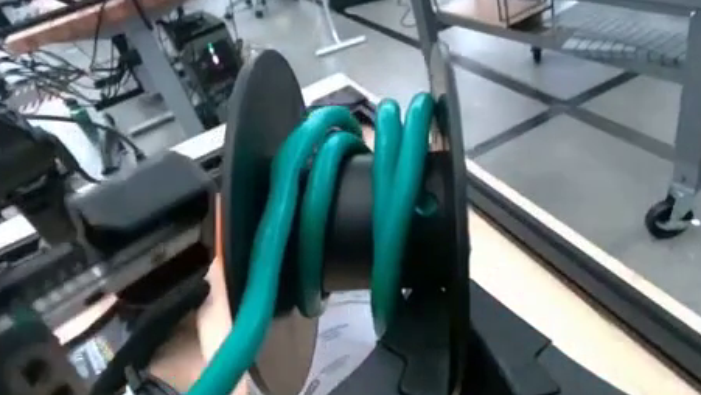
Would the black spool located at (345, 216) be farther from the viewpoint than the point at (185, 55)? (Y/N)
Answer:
N
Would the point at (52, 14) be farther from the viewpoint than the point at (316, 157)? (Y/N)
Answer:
Y
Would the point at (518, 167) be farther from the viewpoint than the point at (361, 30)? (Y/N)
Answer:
N
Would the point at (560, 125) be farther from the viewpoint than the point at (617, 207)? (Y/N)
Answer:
Y
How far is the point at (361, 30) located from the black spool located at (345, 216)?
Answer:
3.66 metres
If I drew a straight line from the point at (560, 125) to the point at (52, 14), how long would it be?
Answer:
1.91 metres
